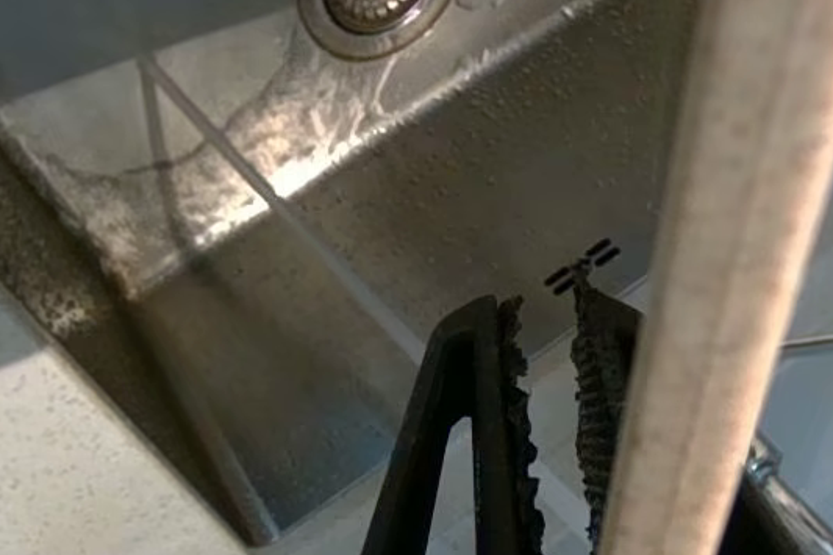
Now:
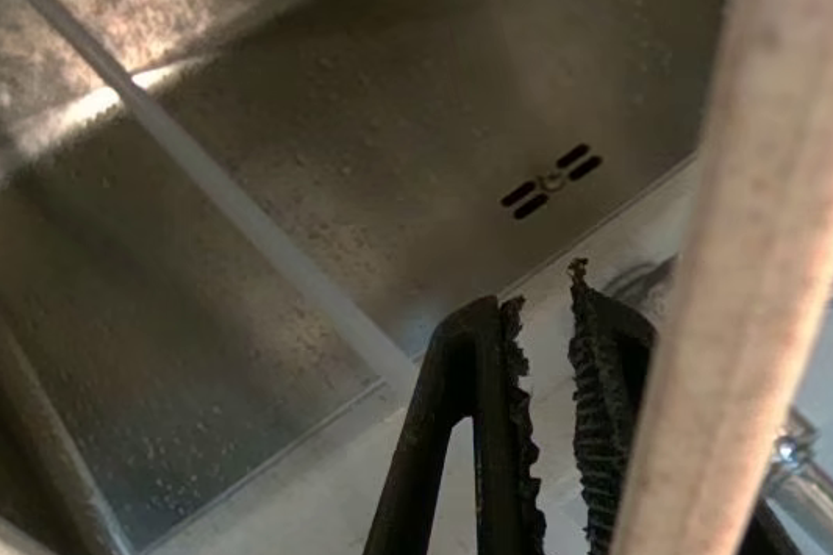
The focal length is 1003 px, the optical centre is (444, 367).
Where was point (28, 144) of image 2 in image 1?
[202, 241]
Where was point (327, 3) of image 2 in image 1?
[416, 134]
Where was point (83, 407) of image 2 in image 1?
[241, 429]
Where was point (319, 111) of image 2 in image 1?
[410, 215]
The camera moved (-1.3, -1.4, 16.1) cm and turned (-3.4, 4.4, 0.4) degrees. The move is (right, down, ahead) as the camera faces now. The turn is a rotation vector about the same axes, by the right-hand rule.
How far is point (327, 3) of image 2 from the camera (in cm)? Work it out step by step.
Same point in image 1: (416, 134)
Lens distortion: small
Without the rotation = (416, 134) rotated by (3.4, -4.4, -0.4) degrees = (336, 69)
Parallax in y = 69 - 3 = 66 px
Pixels from centre = 69 - 367 = -298 px
Depth = (focal length · move down - pixels from centre · move ahead) / parallax = (1003 · (-1.4) - (-298) · 16.1) / 66 = (-1404.2 - (-4797.8)) / 66 = 3393.6 / 66 = 51.4 cm
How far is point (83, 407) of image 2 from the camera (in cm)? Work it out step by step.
Same point in image 1: (241, 429)
Lens distortion: small
Without the rotation = (241, 429) rotated by (3.4, -4.4, -0.4) degrees = (160, 372)
Parallax in x = 160 - 83 = 77 px
Pixels from centre = 160 - 444 = -284 px
Depth = (focal length · move right - pixels from centre · move ahead) / parallax = (1003 · (-1.3) - (-284) · 16.1) / 77 = (-1303.9 - (-4572.4)) / 77 = 3268.5 / 77 = 42.4 cm
